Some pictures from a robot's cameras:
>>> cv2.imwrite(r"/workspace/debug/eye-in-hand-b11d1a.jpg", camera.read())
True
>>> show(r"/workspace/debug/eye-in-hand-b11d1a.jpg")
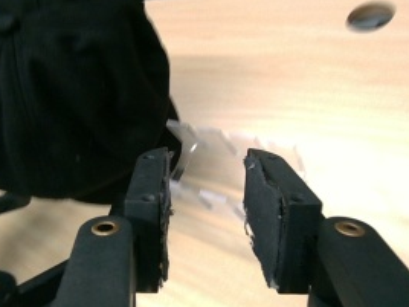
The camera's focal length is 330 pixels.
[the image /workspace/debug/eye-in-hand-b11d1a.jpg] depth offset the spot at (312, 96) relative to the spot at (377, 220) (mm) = 91
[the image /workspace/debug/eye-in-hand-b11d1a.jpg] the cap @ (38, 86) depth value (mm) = 236
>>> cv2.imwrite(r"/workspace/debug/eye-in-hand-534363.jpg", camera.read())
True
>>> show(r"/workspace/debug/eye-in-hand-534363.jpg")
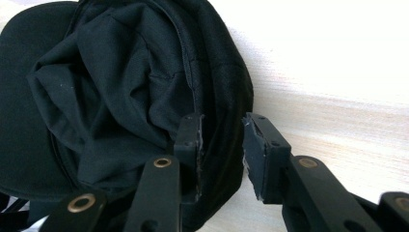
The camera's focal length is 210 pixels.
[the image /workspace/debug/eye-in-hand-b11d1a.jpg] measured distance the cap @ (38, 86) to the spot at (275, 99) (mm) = 271
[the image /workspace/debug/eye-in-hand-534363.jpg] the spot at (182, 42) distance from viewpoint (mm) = 129
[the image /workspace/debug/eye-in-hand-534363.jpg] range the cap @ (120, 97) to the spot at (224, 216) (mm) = 133
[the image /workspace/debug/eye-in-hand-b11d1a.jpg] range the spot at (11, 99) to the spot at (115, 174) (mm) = 104
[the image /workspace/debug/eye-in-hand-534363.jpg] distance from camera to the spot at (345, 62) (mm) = 151
